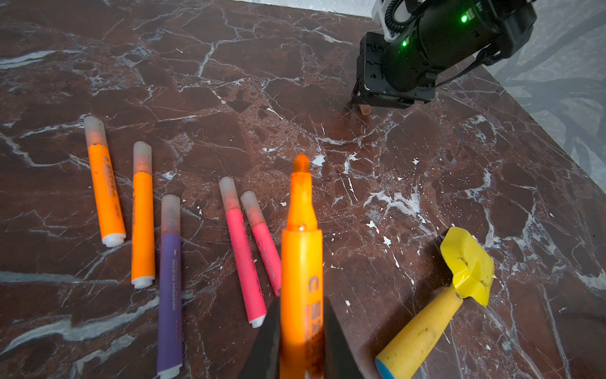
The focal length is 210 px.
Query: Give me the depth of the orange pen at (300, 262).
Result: around 0.068m
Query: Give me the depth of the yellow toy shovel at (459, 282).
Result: around 0.217m
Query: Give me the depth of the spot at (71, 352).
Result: around 0.149m
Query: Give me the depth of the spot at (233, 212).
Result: around 0.208m
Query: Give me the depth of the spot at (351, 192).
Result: around 0.269m
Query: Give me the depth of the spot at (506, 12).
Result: around 0.156m
